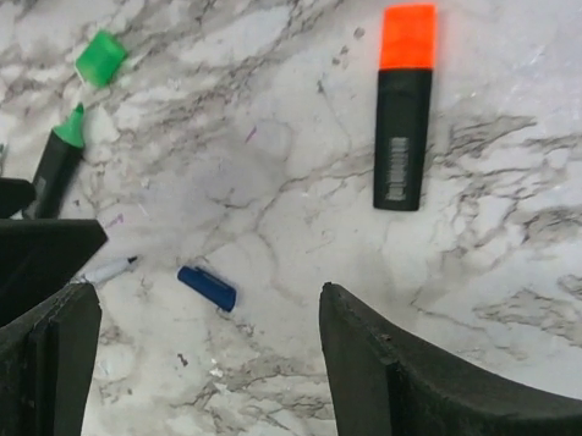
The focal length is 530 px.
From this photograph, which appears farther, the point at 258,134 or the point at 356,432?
the point at 258,134

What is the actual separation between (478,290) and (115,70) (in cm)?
26.7

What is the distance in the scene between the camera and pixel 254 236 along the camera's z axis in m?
0.328

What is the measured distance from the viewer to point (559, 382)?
0.914 ft

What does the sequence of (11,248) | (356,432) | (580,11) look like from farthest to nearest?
1. (580,11)
2. (11,248)
3. (356,432)

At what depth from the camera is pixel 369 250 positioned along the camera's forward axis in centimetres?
30.6

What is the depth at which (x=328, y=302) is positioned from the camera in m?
0.138

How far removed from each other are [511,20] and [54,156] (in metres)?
0.291

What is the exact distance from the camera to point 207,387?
13.55 inches

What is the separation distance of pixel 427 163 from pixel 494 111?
4.0 cm

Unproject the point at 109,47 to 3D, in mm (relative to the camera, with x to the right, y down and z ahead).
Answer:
(-120, -113, 341)

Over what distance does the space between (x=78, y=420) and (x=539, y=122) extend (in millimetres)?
249

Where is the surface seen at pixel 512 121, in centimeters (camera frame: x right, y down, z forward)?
(10.9, -4.8, 28.0)

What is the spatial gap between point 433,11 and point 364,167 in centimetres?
8.6

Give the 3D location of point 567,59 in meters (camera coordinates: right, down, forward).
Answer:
(0.131, -0.076, 0.271)

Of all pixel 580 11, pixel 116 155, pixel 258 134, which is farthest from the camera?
pixel 116 155

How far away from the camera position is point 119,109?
0.356 m

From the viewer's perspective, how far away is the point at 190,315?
0.346 m

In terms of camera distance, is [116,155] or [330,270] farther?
[116,155]

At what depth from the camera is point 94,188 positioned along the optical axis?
0.366 m

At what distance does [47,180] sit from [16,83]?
88mm

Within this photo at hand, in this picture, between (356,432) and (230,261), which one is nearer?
(356,432)

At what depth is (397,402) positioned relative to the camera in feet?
0.272
